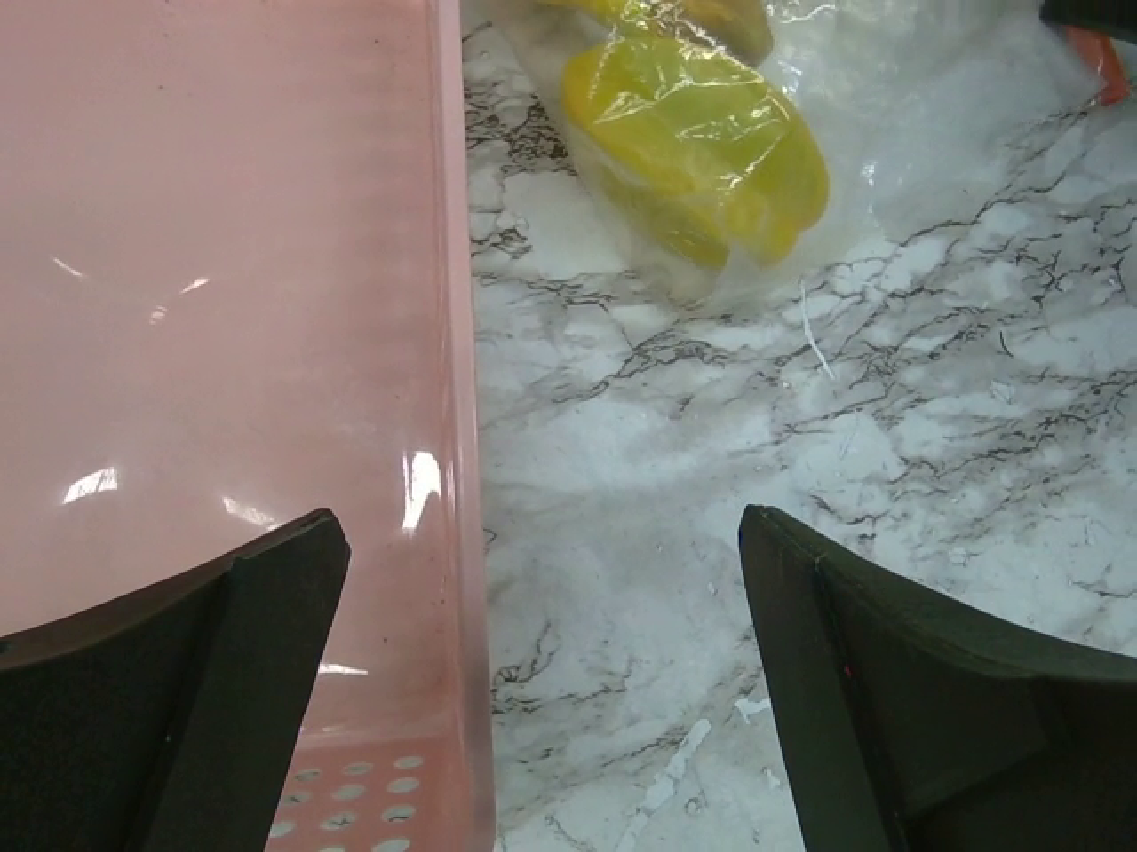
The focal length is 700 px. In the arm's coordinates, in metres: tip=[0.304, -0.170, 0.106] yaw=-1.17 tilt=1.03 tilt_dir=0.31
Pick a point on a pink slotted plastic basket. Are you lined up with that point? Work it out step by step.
Pink slotted plastic basket: at (238, 327)
Spot straight below the gripper: (513, 529)
Offset right in the image: about -0.094 m
Offset up in the image: about 0.068 m
Image right, in the arm's axes = (cos(yaw), sin(yaw)) = (cos(-1.17), sin(-1.17)) = (0.390, -0.921)
Image up, in the arm's axes = (-sin(yaw), cos(yaw)) = (0.921, 0.390)
Move = offset right * image right + offset up * image up = -0.094 * (0.390, -0.921) + 0.068 * (0.921, 0.390) = (0.026, 0.113) m
New position = tip + move = (0.304, -0.170) + (0.026, 0.113) = (0.330, -0.057) m
Distance to move = sqrt(0.026^2 + 0.113^2) = 0.116 m
Lined up (within 0.02 m)? 0.116 >= 0.02, so no
